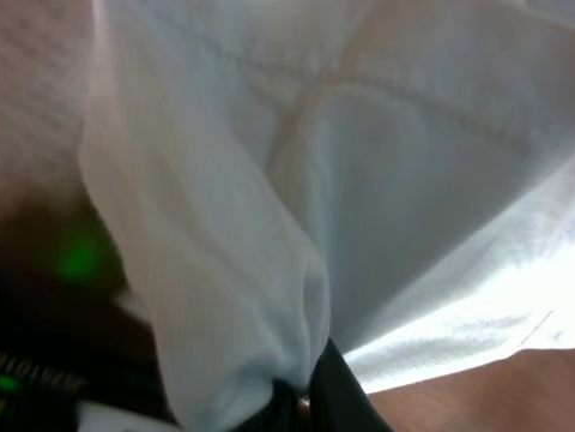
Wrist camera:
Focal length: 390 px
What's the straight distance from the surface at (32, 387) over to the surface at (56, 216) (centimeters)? 6.3 centimeters
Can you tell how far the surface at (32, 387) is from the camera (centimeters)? 14.3 centimeters
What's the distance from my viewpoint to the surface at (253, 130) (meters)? 0.126 meters
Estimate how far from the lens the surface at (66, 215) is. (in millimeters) 140 millimeters
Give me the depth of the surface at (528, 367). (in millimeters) 220 millimeters
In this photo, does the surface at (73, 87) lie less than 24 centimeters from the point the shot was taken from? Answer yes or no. yes
